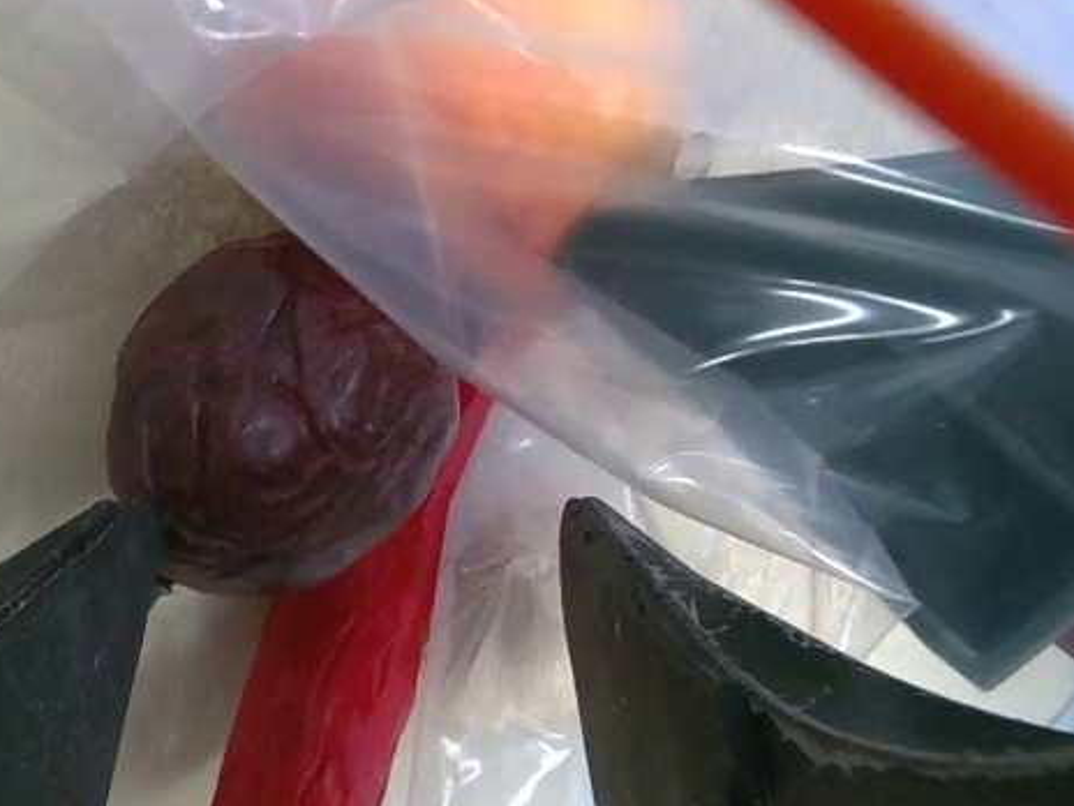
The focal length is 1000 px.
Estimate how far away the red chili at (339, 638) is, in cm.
18.5
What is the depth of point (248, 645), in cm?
20.3
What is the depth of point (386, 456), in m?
0.154
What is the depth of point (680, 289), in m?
0.145
